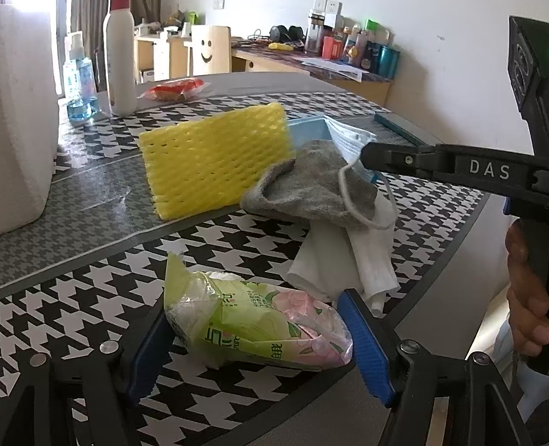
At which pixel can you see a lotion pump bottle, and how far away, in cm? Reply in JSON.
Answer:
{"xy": [119, 49], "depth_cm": 23.2}

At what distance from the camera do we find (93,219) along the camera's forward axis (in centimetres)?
15.8

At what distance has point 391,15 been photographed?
86.4cm

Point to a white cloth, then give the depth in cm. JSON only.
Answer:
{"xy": [348, 262], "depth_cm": 14.9}

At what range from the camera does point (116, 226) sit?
157 millimetres

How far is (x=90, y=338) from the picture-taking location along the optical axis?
0.101m

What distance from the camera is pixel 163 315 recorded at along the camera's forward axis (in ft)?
0.287

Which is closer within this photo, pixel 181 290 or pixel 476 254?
pixel 181 290

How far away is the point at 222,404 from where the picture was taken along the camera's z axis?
9.4 cm

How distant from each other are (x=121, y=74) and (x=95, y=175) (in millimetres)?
157

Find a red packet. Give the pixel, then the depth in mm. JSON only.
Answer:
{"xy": [176, 89], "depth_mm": 333}

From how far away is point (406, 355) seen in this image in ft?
0.226

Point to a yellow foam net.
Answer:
(212, 159)

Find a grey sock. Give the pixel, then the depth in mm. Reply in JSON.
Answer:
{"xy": [309, 184], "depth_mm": 162}

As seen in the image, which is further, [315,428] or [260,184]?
[260,184]

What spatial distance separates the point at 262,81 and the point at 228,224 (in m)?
0.422

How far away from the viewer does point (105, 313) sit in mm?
113

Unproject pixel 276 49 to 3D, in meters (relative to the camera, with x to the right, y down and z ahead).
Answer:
(0.022, -0.773, 1.021)

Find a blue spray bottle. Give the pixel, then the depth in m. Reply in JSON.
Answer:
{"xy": [78, 79], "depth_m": 0.246}

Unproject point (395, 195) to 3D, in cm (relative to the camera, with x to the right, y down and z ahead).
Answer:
(11.7, -2.6, 23.9)

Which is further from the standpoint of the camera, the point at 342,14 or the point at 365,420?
the point at 342,14

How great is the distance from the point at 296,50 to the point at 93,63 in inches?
110.45

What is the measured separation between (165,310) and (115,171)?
170 mm
